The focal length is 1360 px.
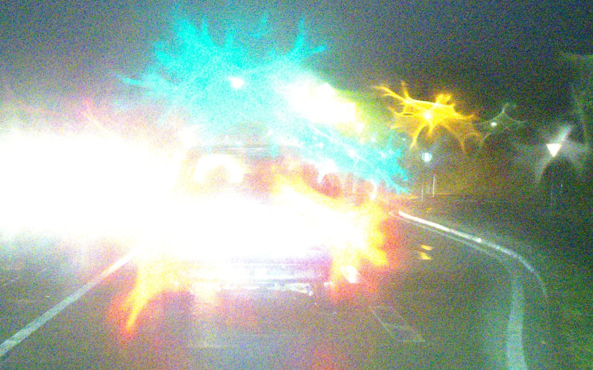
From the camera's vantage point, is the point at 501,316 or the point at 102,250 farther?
the point at 501,316

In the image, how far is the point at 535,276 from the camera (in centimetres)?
1931

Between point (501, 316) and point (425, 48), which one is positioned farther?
point (425, 48)

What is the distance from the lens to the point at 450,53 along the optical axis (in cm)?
6241

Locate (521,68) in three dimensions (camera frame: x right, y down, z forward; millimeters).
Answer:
(8809, -4526, 53445)

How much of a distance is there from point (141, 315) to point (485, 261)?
35.0ft

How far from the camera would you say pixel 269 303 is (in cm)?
1254

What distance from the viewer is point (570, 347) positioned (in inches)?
424

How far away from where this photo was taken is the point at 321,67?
62.7 m

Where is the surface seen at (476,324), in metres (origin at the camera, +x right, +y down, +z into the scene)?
(1.74, 1.34, 13.17)

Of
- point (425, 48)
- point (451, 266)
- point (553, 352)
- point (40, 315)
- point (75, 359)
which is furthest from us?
point (425, 48)

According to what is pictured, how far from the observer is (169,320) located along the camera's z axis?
12.5m

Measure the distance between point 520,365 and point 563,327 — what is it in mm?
1457

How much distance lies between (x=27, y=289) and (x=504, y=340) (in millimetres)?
6523

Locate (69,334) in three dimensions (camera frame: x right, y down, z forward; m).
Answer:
(-2.02, 1.32, 12.04)

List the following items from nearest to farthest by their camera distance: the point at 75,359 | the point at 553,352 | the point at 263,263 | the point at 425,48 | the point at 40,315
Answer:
the point at 75,359, the point at 553,352, the point at 263,263, the point at 40,315, the point at 425,48

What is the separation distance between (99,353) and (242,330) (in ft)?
6.27

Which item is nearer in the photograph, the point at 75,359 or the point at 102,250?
the point at 75,359

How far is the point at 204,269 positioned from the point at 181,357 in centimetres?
203

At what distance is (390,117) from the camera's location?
6276 cm

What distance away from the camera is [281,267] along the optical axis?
12590 mm

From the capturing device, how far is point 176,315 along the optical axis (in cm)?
1264

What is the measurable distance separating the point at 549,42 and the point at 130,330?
140ft
